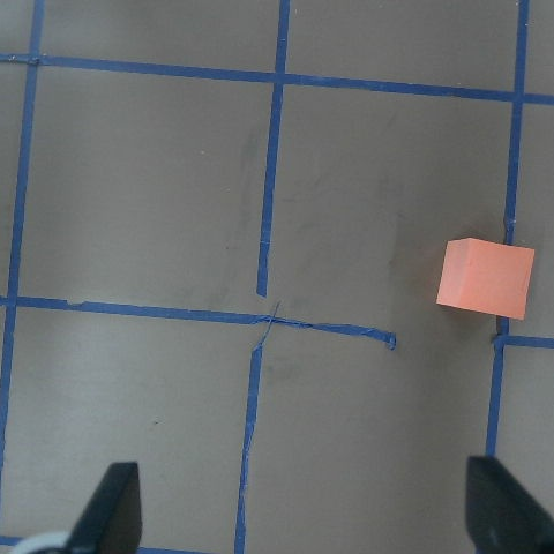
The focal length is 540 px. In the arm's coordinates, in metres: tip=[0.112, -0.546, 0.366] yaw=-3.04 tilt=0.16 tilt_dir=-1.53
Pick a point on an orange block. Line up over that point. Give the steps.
Orange block: pixel (484, 274)
Where the gripper would land: (272, 359)
Offset right in the picture ≈ 0.183 m
Offset up in the picture ≈ 0.076 m
Picture right, in the arm's axes = (cos(yaw), sin(yaw)) = (cos(-3.04), sin(-3.04)) = (-0.995, -0.101)
Picture up, in the arm's axes = (-sin(yaw), cos(yaw)) = (0.101, -0.995)
Move = offset right × picture right + offset up × picture up = 0.183 × (-0.995, -0.101) + 0.076 × (0.101, -0.995) = (-0.174, -0.094) m
Goal = tip + move = (0.112, -0.546) + (-0.174, -0.094) = (-0.062, -0.640) m
Distance to move = √((-0.174)² + (-0.094)²) = 0.198 m
Lined up to begin with (within 0.02 m)? 0.198 ≥ 0.02, so no
